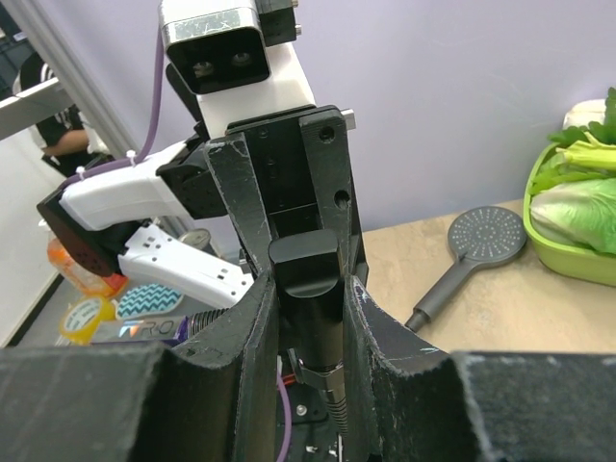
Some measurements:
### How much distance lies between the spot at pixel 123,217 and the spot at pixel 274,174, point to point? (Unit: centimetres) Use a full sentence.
The Euclidean distance from the spot at pixel 123,217 to the spot at pixel 274,174 measures 27.5 cm.

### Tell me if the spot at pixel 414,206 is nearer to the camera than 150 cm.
Yes.

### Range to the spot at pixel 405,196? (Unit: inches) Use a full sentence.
The spot at pixel 405,196 has a depth from the camera of 28.5 in.

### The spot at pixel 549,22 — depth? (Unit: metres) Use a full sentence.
The distance from the camera to the spot at pixel 549,22 is 0.531 m.

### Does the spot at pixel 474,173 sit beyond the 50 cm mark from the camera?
Yes.

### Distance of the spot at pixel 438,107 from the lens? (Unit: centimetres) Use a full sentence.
Seen from the camera, the spot at pixel 438,107 lies at a depth of 61.4 cm.

